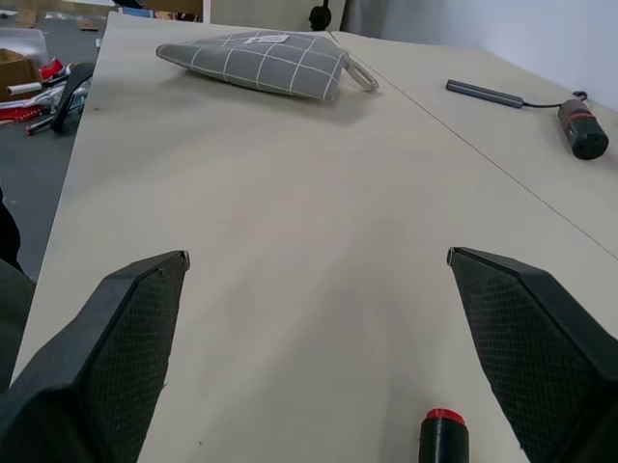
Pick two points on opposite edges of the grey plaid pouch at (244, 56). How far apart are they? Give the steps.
Real size ≈ 26.4 cm
Edges: (160, 46), (368, 73)
Size in pixels = √((368 − 160)² + (73 − 46)²) = 210 px
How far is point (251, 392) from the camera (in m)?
0.167
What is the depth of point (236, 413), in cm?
15.8
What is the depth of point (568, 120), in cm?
50.6
